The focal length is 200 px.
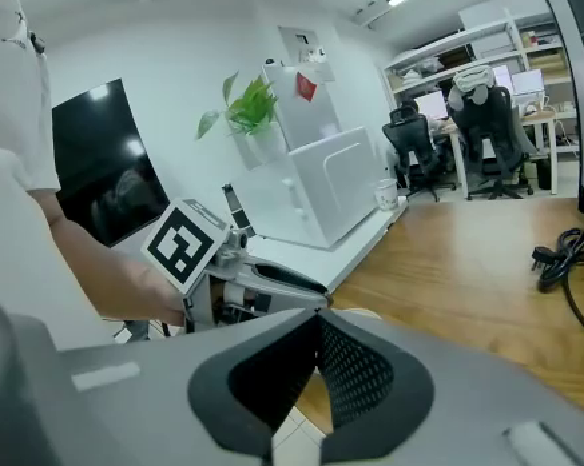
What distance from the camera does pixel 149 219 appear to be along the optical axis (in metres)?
0.836

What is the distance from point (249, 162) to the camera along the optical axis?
53.87 inches

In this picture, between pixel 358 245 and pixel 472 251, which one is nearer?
pixel 472 251

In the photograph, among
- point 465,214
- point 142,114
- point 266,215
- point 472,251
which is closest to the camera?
point 472,251

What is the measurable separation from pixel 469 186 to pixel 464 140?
0.641 m

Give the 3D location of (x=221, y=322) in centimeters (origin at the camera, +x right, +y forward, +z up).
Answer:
(-7.6, 20.5, -9.5)

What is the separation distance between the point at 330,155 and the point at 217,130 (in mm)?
1140

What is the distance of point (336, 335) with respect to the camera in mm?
89

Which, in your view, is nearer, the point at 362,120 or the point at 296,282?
the point at 296,282

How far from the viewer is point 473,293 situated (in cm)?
23.0

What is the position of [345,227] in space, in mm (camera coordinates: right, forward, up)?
(136, 503, 13)

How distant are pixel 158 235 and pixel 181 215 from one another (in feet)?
0.098

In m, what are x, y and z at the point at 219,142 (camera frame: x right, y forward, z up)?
(-0.510, 1.292, 0.613)

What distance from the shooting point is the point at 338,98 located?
1.730 meters

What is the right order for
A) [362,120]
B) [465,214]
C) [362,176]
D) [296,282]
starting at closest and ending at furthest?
[296,282]
[465,214]
[362,176]
[362,120]

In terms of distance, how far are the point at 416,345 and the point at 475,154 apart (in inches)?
74.09

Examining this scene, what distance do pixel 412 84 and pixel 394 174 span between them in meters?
1.411

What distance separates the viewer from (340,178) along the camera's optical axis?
0.481 metres

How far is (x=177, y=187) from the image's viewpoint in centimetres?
118.3

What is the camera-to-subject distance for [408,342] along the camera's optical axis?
7.1 centimetres

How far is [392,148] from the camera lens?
2.330m

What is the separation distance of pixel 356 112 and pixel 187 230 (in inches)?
91.12

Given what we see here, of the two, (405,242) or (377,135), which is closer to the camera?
(405,242)
